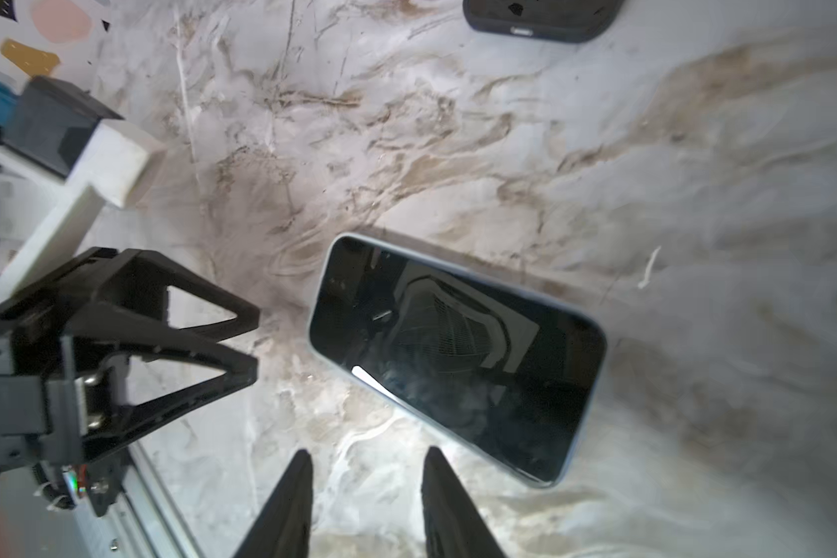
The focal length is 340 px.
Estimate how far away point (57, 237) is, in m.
0.149
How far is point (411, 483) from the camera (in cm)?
18.1
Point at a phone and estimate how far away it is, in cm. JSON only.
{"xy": [456, 356], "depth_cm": 16.5}
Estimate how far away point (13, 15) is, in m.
0.416
